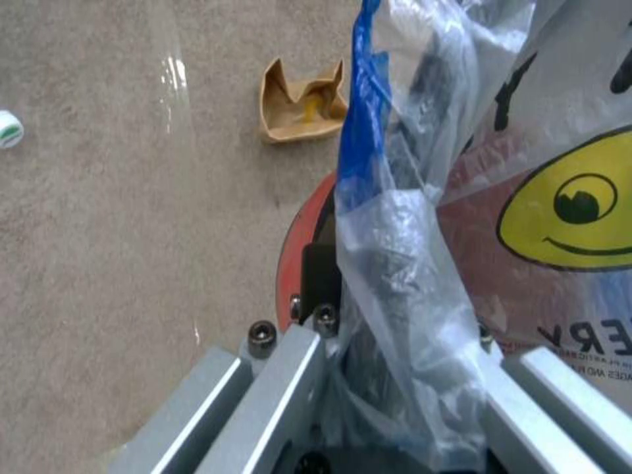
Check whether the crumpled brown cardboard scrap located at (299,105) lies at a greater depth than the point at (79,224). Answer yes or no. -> Yes.
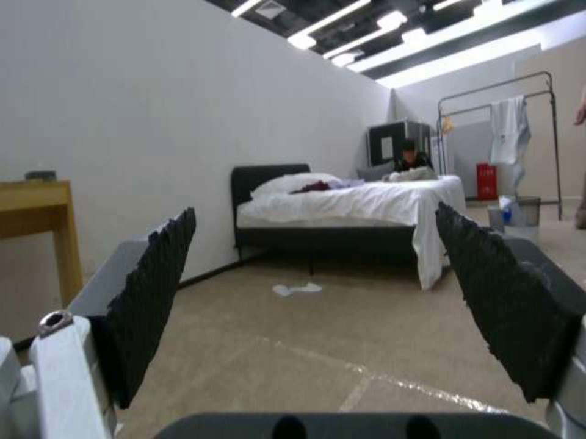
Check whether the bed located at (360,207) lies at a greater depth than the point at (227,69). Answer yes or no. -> No.
